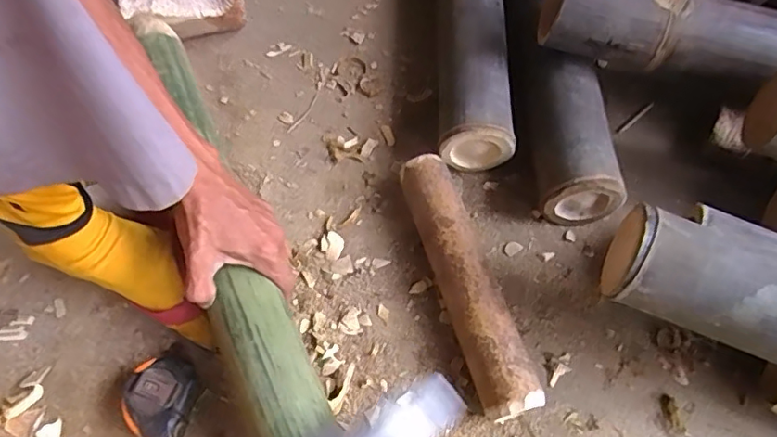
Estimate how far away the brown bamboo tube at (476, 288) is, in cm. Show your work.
Edge pixels: (419, 155), (518, 416)
Real size ≈ 26.4 cm
Apparent size = √((518 − 419)² + (416 − 155)²) = 279 px
Focal length ≈ 550 px
Distance from the camera = focal length × real size ÷ apparent size = 550 × 26.4 ÷ 279 = 52.0 cm
